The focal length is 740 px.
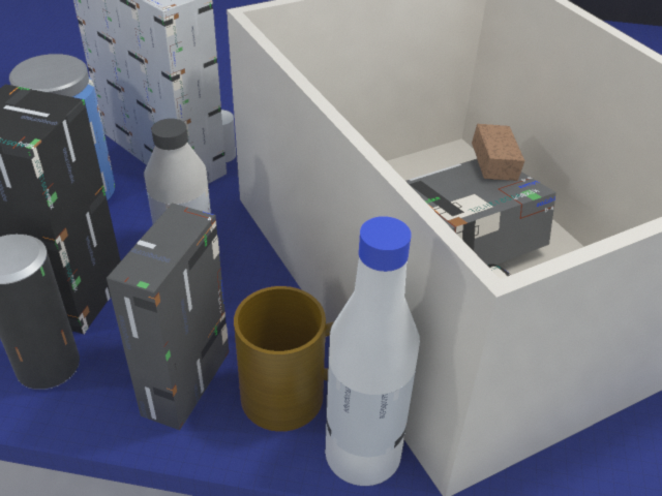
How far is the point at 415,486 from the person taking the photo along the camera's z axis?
0.570 m

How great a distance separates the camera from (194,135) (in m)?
0.787

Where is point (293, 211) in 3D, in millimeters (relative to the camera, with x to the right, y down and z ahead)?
(-34, -33, 675)

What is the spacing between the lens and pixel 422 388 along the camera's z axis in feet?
1.768

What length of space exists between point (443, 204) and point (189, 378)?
0.288 m

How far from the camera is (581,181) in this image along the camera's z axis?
2.454ft

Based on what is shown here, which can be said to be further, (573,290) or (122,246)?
(122,246)

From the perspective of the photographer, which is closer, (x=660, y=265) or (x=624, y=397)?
(x=660, y=265)

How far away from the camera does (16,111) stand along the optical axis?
574 mm

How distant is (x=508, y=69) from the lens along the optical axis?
798 mm

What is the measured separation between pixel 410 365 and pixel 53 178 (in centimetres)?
30.8

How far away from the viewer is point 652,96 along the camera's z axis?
0.639 meters

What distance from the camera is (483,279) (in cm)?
42.4

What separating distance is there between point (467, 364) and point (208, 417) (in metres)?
0.243

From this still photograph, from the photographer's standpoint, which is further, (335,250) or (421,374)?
(335,250)

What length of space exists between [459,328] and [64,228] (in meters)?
0.334

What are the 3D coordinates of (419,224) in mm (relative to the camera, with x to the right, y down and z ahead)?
(56, -15, 469)
